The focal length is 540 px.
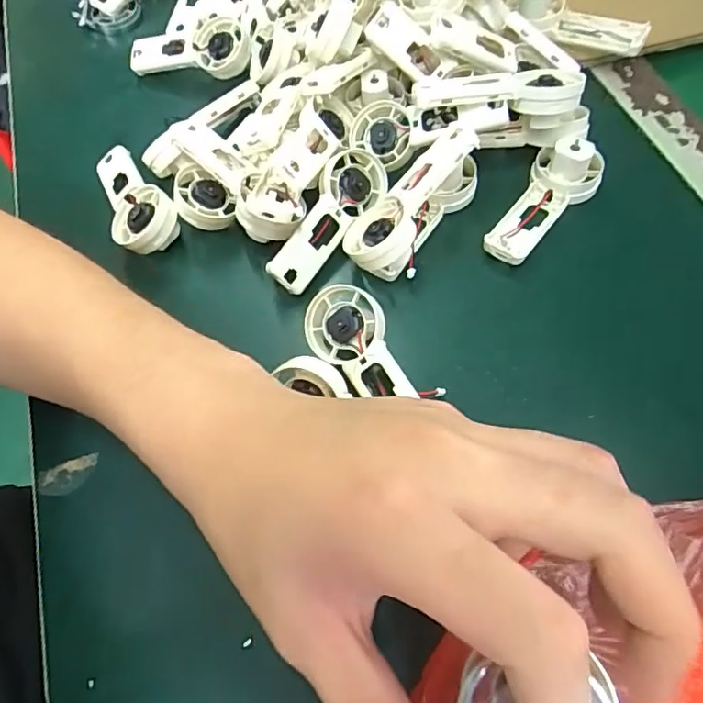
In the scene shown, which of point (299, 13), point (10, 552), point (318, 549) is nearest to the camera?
point (318, 549)

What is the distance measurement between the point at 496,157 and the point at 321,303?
15.9 cm

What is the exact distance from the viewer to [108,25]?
1.489 ft

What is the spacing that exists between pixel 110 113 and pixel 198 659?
38.8cm

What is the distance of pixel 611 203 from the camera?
0.315m

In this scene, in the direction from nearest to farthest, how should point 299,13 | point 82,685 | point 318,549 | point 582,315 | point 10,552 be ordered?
point 318,549 → point 82,685 → point 582,315 → point 10,552 → point 299,13

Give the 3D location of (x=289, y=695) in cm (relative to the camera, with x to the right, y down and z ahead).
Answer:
(-2.5, 14.1, 22.2)

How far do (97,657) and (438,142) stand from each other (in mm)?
304

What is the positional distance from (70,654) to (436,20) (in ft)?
1.237

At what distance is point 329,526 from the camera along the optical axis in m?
0.133

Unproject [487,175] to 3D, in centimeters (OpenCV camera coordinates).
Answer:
(8.8, -11.3, 34.8)

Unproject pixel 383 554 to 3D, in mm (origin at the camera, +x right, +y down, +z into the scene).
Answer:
(7, 47, 124)

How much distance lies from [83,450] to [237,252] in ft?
0.463

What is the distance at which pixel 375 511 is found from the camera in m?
0.127

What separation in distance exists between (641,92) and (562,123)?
97 mm

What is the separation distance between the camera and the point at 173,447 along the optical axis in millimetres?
175

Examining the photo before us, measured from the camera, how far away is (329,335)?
0.917 ft

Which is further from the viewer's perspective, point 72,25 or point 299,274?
point 72,25

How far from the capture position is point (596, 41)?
1.150ft

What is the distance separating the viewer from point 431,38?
1.045ft

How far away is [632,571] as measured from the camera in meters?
0.124

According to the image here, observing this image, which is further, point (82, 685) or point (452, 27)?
point (452, 27)
